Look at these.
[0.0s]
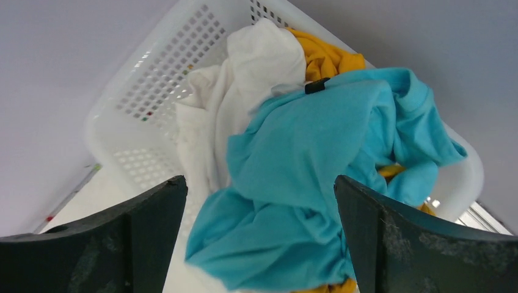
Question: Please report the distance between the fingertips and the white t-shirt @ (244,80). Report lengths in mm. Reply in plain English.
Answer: Measured at the fingertips, my distance to the white t-shirt @ (244,80) is 165 mm.

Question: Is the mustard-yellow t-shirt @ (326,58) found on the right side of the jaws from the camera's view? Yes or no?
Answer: Yes

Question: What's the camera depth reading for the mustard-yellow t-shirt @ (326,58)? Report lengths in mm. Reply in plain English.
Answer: The mustard-yellow t-shirt @ (326,58) appears at a camera distance of 234 mm.

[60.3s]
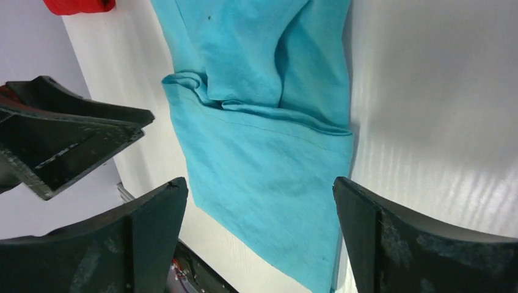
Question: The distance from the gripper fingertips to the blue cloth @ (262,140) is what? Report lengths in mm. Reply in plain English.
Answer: Straight-line range from the fingertips to the blue cloth @ (262,140): 88 mm.

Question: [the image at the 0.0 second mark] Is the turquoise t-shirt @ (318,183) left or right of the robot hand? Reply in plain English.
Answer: Horizontally, the turquoise t-shirt @ (318,183) is offset from the gripper to the right.

